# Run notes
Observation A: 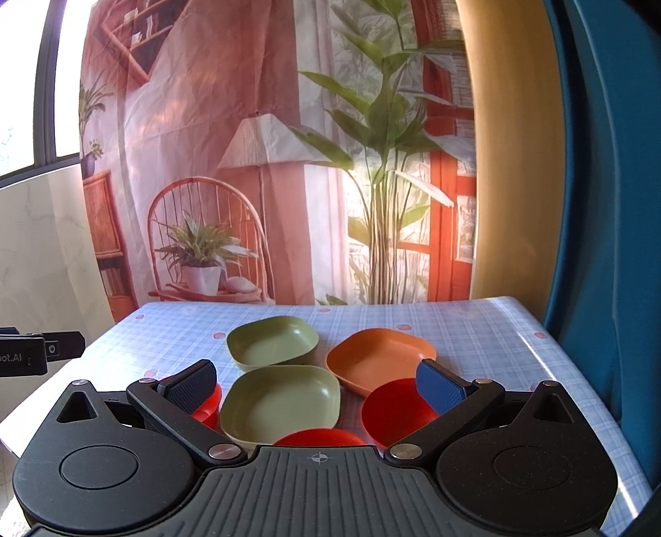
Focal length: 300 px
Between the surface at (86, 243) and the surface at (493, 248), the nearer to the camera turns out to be the surface at (493, 248).
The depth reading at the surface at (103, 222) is 0.89 m.
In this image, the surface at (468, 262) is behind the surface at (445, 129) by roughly 0.09 m.
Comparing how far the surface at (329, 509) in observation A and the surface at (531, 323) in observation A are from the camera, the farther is the surface at (531, 323) in observation A.
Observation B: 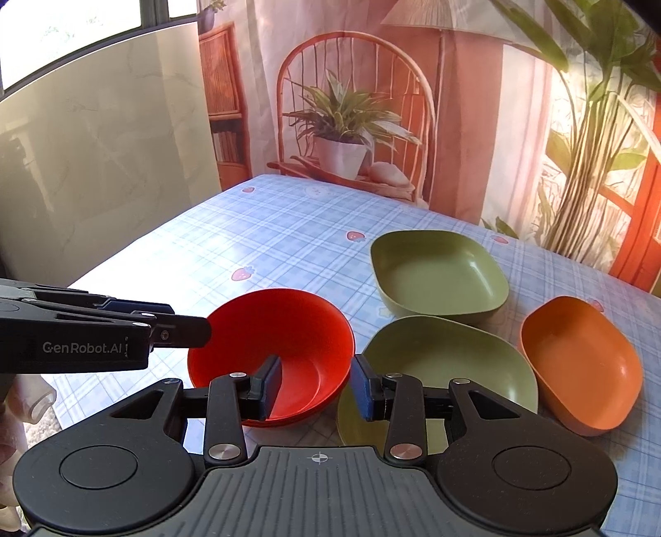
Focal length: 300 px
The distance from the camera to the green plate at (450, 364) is 0.24 m.
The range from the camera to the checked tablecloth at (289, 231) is 0.44 m.
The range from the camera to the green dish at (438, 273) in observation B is 0.35 m.
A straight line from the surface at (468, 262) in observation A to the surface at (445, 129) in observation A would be 0.30 m long.
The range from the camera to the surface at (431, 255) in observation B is 0.36 m.
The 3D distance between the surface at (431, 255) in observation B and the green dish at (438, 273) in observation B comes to 0.03 m.
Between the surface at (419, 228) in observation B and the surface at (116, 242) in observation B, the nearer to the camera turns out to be the surface at (419, 228) in observation B.
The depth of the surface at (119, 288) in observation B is 0.37 m.
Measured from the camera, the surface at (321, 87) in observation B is 0.58 m away.
